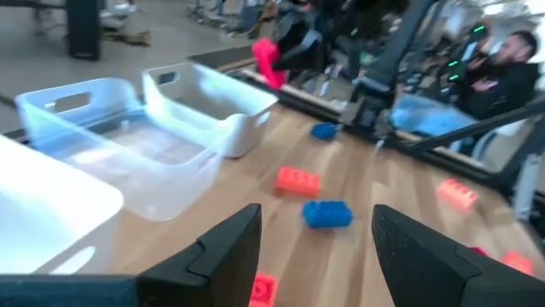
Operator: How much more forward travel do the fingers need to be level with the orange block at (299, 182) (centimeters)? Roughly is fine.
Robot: 31 centimeters
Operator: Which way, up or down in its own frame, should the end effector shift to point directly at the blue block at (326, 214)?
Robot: down
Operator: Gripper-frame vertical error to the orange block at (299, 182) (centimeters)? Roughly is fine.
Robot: down: 12 centimeters
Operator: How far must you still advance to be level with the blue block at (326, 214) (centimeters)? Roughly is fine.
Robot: 25 centimeters
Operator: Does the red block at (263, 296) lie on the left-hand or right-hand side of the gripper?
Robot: left
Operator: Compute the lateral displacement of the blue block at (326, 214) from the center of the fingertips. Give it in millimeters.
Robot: right: 31 millimeters
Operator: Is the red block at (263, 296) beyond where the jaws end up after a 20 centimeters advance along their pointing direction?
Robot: nope
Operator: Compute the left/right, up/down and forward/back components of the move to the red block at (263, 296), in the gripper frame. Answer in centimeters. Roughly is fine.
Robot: left: 4 centimeters, then down: 14 centimeters, then forward: 11 centimeters
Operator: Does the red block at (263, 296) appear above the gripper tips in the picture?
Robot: nope
